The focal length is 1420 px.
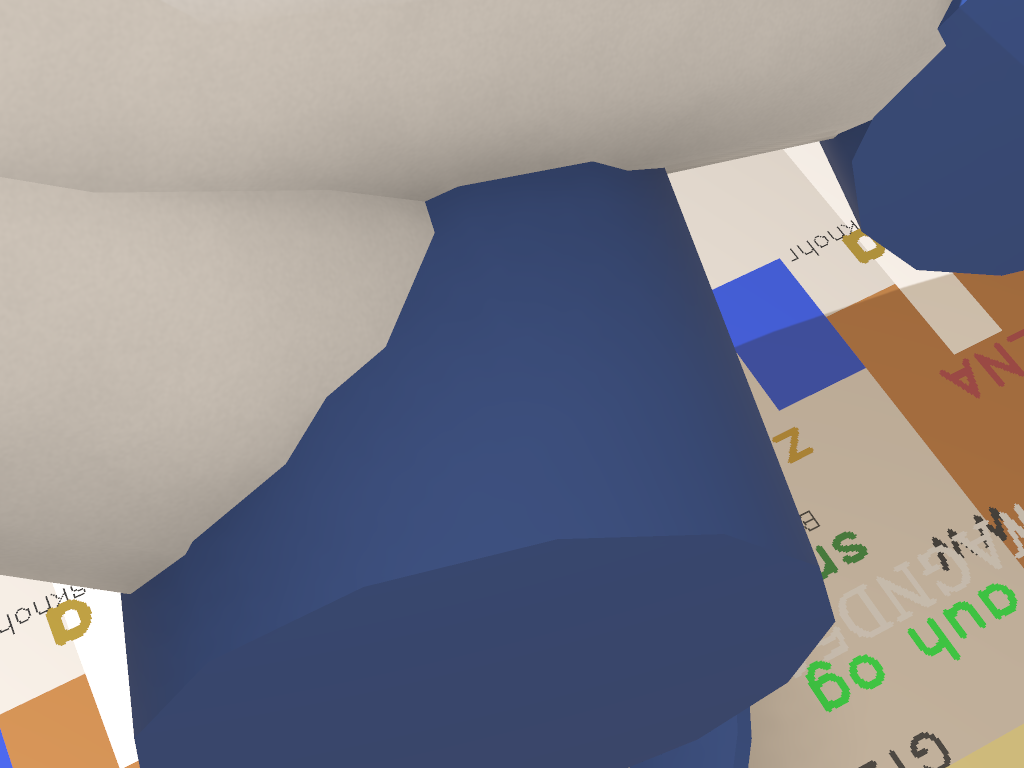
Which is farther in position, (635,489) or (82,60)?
(635,489)

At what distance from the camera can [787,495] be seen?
202 mm

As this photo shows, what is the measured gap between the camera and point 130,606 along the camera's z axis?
199 millimetres

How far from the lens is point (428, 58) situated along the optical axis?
17.8 cm

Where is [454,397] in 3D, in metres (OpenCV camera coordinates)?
(-0.007, 0.002, 0.182)

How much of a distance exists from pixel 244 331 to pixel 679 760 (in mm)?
239

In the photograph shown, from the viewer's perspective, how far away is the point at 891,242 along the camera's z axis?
0.952 feet

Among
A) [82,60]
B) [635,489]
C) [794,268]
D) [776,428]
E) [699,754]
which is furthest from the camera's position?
[794,268]

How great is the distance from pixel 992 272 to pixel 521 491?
0.572 feet

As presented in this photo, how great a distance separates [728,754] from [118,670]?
18.8 centimetres

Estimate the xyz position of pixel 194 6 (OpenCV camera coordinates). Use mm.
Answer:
(-35, -42, 156)

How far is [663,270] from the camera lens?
8.37 inches

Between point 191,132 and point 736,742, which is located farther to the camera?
point 736,742

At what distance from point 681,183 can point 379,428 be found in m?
0.358

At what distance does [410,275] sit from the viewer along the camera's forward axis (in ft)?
0.630

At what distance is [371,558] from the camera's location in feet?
0.561

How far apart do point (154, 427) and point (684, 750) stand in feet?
0.791

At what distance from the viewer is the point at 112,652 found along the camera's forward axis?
0.437 m

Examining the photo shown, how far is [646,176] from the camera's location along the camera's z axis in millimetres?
228

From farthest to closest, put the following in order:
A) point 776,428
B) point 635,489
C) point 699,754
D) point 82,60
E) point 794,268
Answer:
point 794,268
point 776,428
point 699,754
point 635,489
point 82,60

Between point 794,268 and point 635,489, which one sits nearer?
point 635,489

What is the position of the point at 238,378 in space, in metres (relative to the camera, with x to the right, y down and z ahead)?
(-0.034, -0.001, 0.175)

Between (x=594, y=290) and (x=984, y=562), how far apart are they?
0.280 meters
